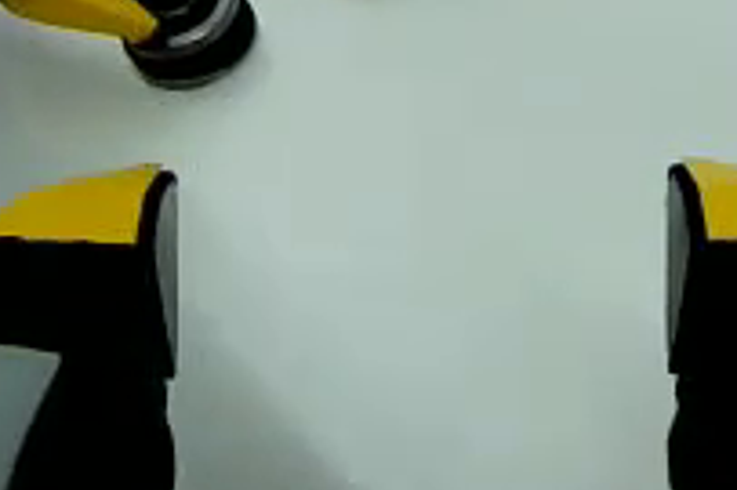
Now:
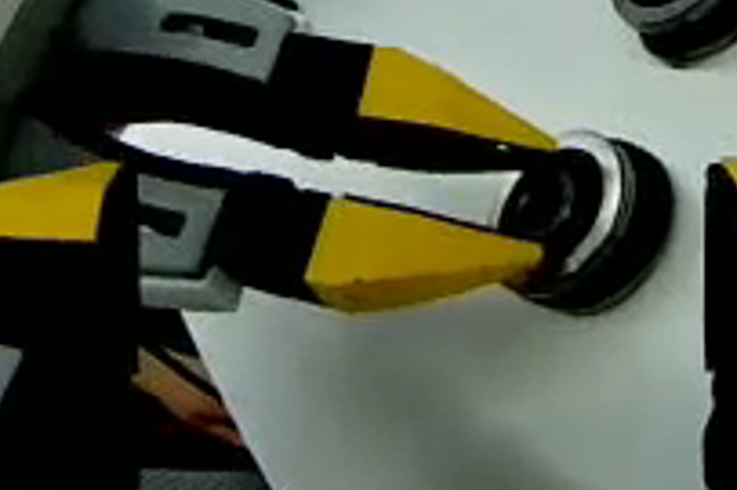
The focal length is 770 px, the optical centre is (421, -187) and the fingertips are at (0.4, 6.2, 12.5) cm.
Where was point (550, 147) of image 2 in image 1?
out of view
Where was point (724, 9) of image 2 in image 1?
out of view
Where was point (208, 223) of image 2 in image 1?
out of view
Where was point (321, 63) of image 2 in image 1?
out of view
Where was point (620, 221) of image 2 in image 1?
[213, 33]
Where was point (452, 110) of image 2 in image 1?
out of view
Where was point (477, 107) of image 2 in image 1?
out of view
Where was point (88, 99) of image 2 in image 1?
out of view
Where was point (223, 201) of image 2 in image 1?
out of view
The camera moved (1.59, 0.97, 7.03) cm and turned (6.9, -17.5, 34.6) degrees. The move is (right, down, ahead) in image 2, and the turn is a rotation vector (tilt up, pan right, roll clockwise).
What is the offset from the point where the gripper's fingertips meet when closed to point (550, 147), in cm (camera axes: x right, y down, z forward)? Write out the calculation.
Match in image 1: out of view, so can't triangulate
Estimated depth ≈ 16.0 cm
Right of the camera ≈ 2.9 cm
Down from the camera ≈ 7.5 cm
Offset = (right, down, depth) - fingertips = (2.9, 7.5, 16.0) - (0.4, 6.2, 12.5) = (2.5, 1.3, 3.5) cm
Between the fingers? no
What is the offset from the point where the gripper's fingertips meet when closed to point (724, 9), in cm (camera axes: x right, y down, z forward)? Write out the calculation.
Match in image 1: out of view, so can't triangulate
Estimated depth ≈ 16.6 cm
Right of the camera ≈ 7.1 cm
Down from the camera ≈ 4.6 cm
Offset = (right, down, depth) - fingertips = (7.1, 4.6, 16.6) - (0.4, 6.2, 12.5) = (6.7, -1.6, 4.1) cm
Between the fingers? no
